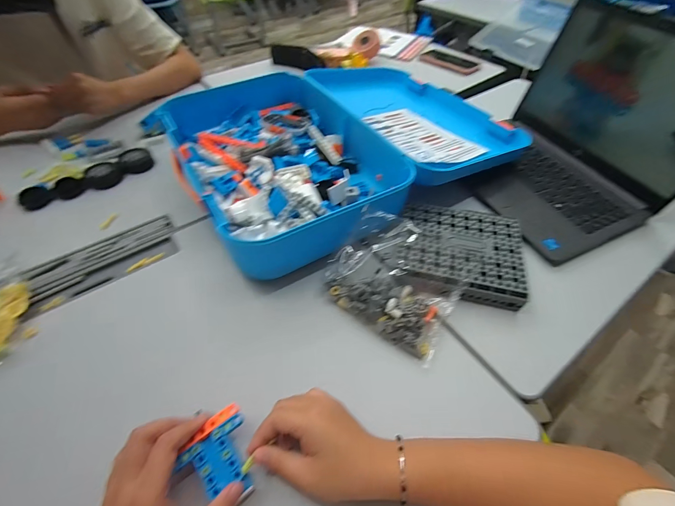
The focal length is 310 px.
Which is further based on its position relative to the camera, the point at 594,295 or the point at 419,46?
the point at 419,46

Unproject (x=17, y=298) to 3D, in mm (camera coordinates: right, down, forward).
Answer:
(-388, 55, 380)

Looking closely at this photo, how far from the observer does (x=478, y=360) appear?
0.368 m

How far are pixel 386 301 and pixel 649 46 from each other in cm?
53.7

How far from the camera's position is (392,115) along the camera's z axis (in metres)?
0.632

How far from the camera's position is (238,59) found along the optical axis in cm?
230.8

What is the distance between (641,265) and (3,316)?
818mm

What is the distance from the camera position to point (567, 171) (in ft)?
1.843

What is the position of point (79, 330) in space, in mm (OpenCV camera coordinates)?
(-342, 103, 416)

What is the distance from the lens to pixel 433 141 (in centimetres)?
57.7

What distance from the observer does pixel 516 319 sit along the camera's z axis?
1.345 feet

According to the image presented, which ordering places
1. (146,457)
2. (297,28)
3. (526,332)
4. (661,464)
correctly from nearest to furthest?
(146,457)
(526,332)
(661,464)
(297,28)

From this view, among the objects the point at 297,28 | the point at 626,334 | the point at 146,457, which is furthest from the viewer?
the point at 297,28

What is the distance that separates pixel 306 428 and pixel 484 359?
0.753 feet

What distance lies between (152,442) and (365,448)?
181mm

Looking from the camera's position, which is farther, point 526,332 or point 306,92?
point 306,92

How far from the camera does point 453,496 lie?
0.826 ft

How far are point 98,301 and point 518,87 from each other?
39.18 inches

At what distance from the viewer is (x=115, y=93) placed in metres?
0.637

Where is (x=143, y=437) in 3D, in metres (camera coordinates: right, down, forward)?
(-0.163, 0.155, 0.264)

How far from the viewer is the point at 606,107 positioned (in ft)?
1.716

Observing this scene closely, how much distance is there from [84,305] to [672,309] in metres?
1.628

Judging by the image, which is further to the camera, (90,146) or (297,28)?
(297,28)
